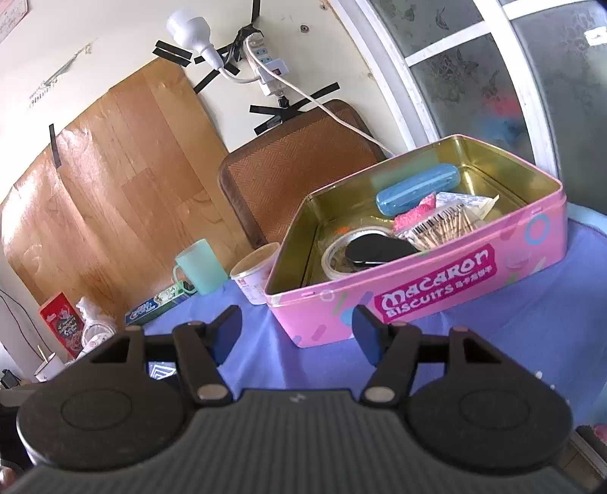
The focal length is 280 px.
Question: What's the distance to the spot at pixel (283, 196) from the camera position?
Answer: 62.9 centimetres

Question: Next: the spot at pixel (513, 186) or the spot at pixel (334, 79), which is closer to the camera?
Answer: the spot at pixel (513, 186)

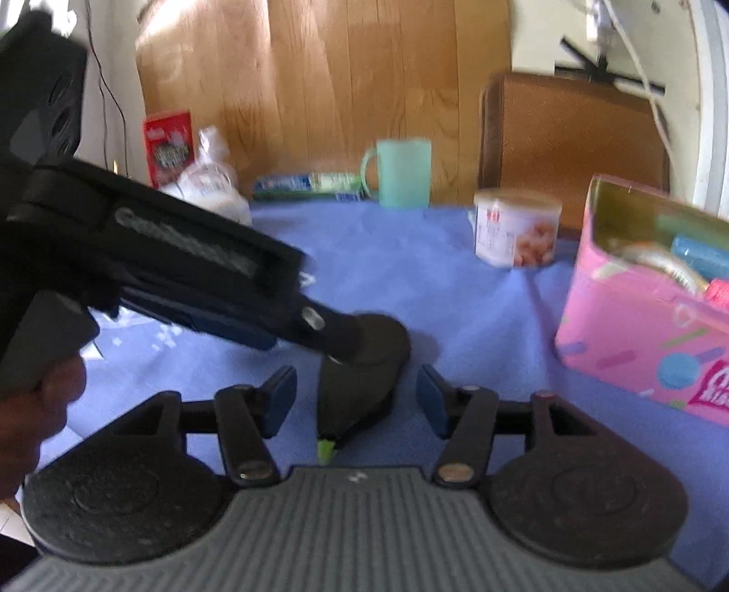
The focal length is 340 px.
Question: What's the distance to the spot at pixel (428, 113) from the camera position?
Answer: 50.0 centimetres

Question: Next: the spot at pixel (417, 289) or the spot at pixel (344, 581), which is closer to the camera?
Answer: the spot at pixel (344, 581)

